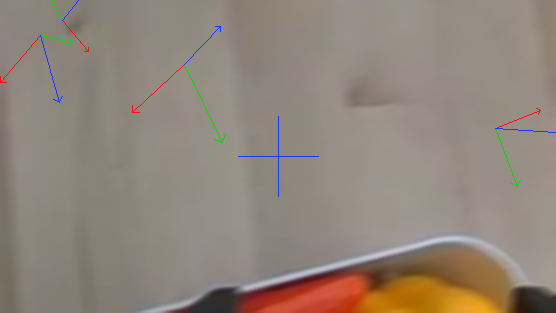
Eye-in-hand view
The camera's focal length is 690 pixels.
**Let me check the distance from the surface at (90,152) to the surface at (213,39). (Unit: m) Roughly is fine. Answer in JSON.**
{"estimate_m": 0.07}

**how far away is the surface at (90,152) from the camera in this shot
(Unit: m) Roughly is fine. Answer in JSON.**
{"estimate_m": 0.29}

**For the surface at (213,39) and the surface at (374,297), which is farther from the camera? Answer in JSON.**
{"estimate": "surface at (213,39)"}

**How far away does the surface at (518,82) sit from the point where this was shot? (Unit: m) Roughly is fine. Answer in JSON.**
{"estimate_m": 0.31}

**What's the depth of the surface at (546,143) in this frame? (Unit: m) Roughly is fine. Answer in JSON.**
{"estimate_m": 0.31}

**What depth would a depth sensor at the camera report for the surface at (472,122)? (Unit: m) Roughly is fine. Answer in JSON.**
{"estimate_m": 0.31}

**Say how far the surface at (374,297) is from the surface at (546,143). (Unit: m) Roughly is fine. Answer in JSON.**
{"estimate_m": 0.15}

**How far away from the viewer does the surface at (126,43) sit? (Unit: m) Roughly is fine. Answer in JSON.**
{"estimate_m": 0.30}

